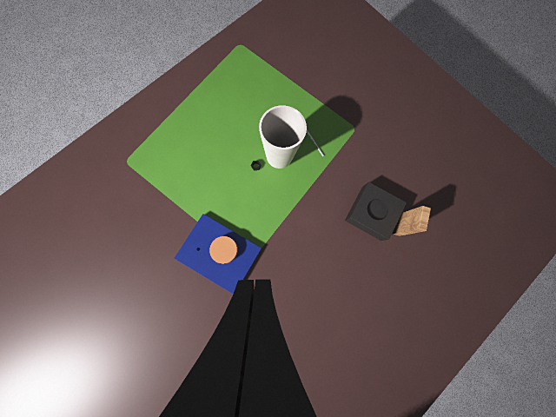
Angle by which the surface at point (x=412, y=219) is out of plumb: 0 degrees
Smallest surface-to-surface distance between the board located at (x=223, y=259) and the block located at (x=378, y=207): 15.5 centimetres
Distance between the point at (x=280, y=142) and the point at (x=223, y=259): 22.9 centimetres
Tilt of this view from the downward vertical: 11 degrees
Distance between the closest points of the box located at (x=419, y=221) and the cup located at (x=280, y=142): 20.5 centimetres
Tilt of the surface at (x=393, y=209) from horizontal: 0 degrees
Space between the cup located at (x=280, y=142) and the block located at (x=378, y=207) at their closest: 13.2 centimetres
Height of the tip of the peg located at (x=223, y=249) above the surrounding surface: 1.5 centimetres
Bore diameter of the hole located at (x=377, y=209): 3.6 centimetres
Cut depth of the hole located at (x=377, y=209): 0.7 centimetres
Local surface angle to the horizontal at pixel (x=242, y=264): 0 degrees
